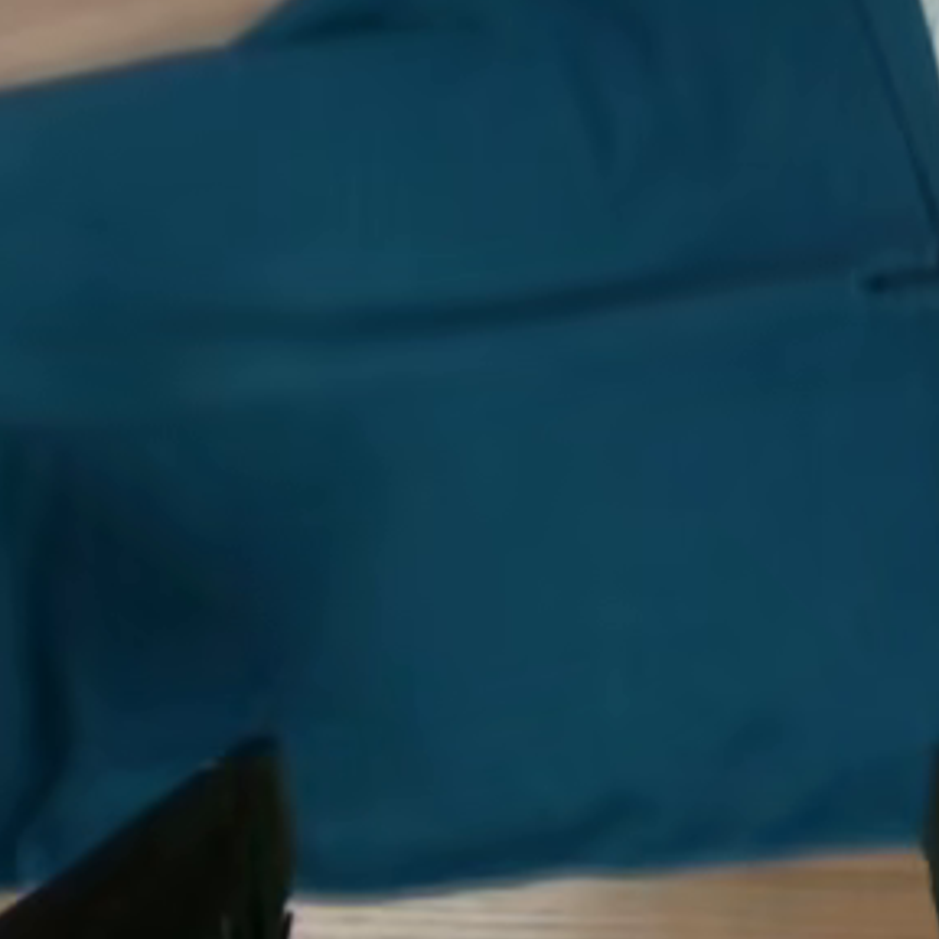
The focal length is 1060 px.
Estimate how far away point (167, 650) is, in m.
0.418
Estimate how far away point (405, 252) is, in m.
0.370
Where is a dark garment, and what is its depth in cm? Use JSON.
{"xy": [340, 389], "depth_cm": 38.4}
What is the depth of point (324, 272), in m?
0.379
